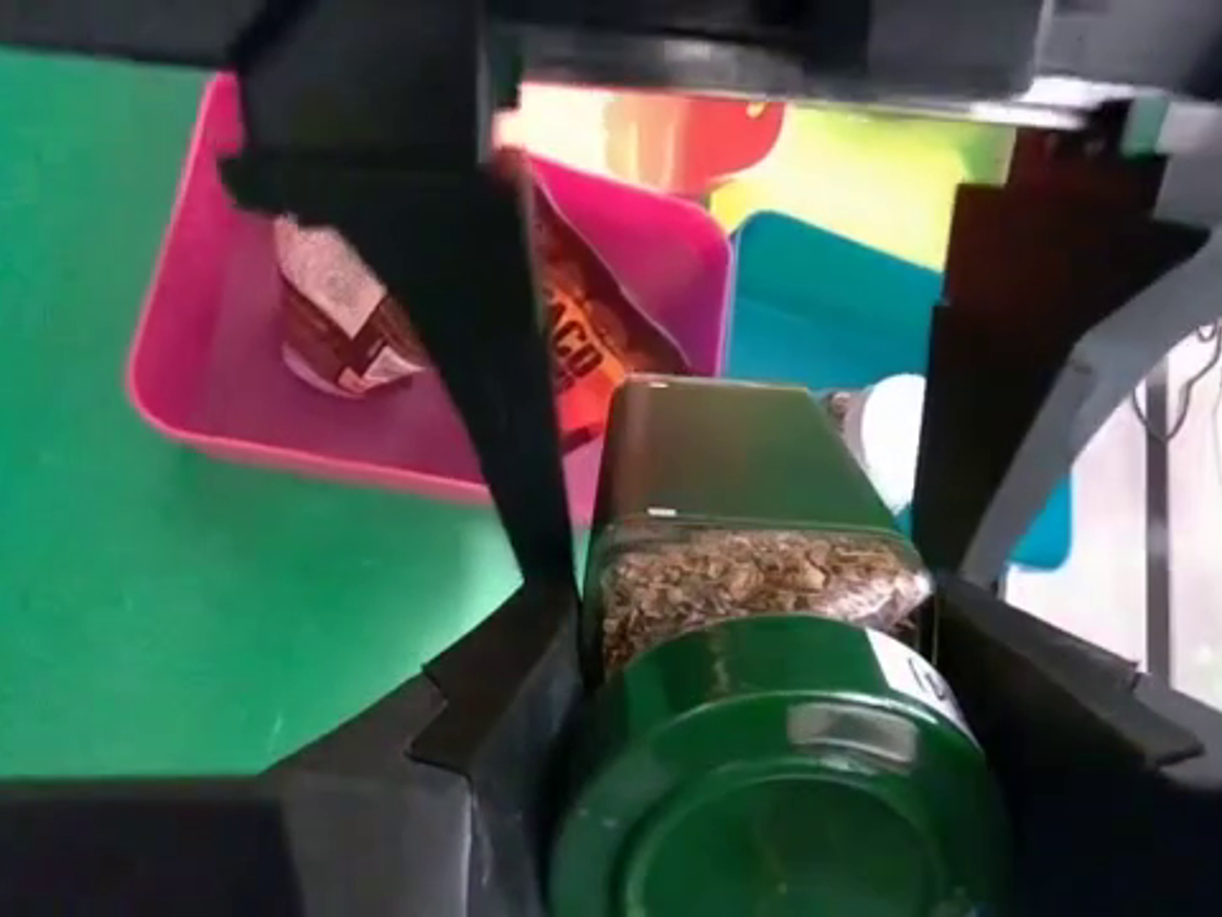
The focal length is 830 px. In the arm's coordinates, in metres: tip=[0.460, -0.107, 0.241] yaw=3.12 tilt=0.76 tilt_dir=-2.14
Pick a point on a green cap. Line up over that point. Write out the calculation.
Green cap: at (767, 790)
Spot straight below the gripper: (758, 604)
Offset right in the picture ≈ -0.017 m
Offset up in the picture ≈ -0.019 m
Picture right, in the arm's axes = (cos(yaw), sin(yaw)) = (cos(3.12), sin(3.12)) = (-1.000, 0.022)
Picture up, in the arm's axes = (-sin(yaw), cos(yaw)) = (-0.022, -1.000)
Move = offset right · picture right + offset up · picture up = -0.017 · (-1.000, 0.022) + (-0.019) · (-0.022, -1.000) = (0.017, 0.019) m
New position = tip + move = (0.460, -0.107) + (0.017, 0.019) = (0.477, -0.088) m
Length of the move = √(0.017² + 0.019²) = 0.025 m
Lined up already (within 0.02 m)? 0.025 ≥ 0.02, so no
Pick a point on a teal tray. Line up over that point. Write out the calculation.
Teal tray: at (818, 284)
Spot straight below the gripper: (758, 604)
Offset right in the picture ≈ 0.151 m
Offset up in the picture ≈ 0.170 m
Picture right, in the arm's axes = (cos(yaw), sin(yaw)) = (cos(3.12), sin(3.12)) = (-1.000, 0.022)
Picture up, in the arm's axes = (-sin(yaw), cos(yaw)) = (-0.022, -1.000)
Move = offset right · picture right + offset up · picture up = 0.151 · (-1.000, 0.022) + 0.170 · (-0.022, -1.000) = (-0.155, -0.167) m
New position = tip + move = (0.460, -0.107) + (-0.155, -0.167) = (0.305, -0.274) m
Length of the move = √((-0.155)² + (-0.167)²) = 0.228 m
Lined up already (within 0.02 m)? 0.228 ≥ 0.02, so no
